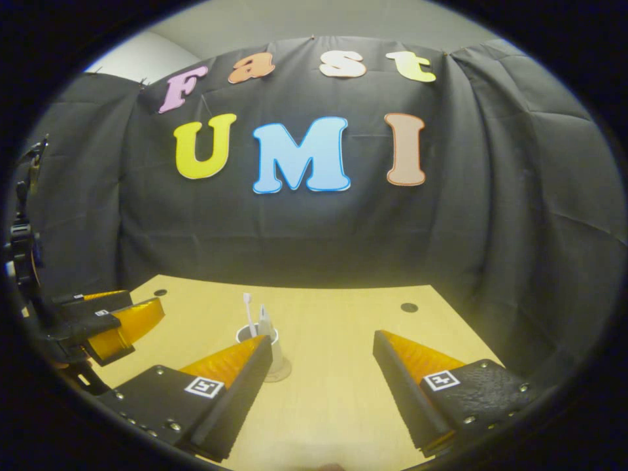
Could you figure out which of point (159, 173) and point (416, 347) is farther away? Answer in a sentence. Of point (159, 173) and point (416, 347), the one sitting further away is point (159, 173).
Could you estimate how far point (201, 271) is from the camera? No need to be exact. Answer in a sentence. From the viewpoint of this photo, point (201, 271) is 841 millimetres away.
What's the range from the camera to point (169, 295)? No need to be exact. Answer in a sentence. The distance from the camera to point (169, 295) is 589 millimetres.
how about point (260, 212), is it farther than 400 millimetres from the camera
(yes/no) Yes.
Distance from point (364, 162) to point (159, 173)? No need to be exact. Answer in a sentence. distance from point (159, 173) to point (364, 162) is roughly 916 millimetres
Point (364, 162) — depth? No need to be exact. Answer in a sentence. Point (364, 162) lies at roughly 673 millimetres from the camera.
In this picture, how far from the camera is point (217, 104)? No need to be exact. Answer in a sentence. The camera depth at point (217, 104) is 691 millimetres.
